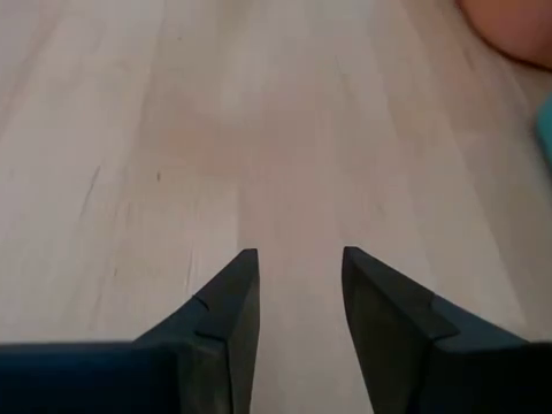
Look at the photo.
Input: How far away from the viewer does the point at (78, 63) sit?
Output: Roughly 17.2 centimetres
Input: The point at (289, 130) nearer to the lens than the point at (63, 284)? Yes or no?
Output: No
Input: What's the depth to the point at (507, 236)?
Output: Roughly 20.8 centimetres
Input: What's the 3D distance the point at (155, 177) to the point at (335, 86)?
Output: Roughly 13.0 centimetres
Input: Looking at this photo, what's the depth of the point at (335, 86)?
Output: Roughly 23.0 centimetres
